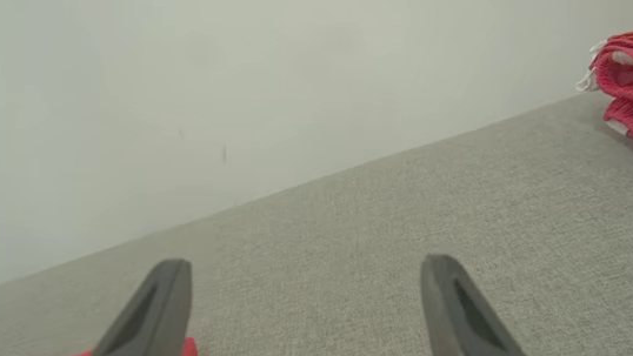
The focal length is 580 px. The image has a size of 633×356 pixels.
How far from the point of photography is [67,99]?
24.18 inches

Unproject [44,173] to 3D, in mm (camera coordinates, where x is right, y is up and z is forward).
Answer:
(-295, 4, 641)

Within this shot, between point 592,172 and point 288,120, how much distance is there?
0.357 meters

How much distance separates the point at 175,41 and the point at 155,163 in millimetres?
130

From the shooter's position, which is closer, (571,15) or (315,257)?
(315,257)

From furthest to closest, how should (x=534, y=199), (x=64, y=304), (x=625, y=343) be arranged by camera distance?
1. (x=64, y=304)
2. (x=534, y=199)
3. (x=625, y=343)

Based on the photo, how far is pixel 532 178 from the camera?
1.116 ft

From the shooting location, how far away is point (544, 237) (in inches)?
11.00

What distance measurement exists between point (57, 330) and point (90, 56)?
1.102 ft

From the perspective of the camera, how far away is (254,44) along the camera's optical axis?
0.598 metres

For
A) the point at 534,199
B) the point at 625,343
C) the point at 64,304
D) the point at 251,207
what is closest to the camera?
the point at 625,343

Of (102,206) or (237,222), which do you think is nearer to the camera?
(237,222)

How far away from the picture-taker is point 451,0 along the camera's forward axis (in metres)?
0.584

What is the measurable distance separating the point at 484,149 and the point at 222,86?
0.999 ft

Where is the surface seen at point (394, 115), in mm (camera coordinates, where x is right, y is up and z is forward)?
(83, 64, 622)

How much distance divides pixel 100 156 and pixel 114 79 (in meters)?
0.086

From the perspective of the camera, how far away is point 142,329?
0.290 feet

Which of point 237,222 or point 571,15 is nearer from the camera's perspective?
point 237,222

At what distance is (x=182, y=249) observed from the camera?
40.9 centimetres

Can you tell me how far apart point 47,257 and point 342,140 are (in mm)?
370

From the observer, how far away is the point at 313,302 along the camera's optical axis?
0.952 ft

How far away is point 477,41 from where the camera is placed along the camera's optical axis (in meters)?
0.597

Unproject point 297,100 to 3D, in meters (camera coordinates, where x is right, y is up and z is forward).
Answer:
(-0.019, 0.079, 0.617)
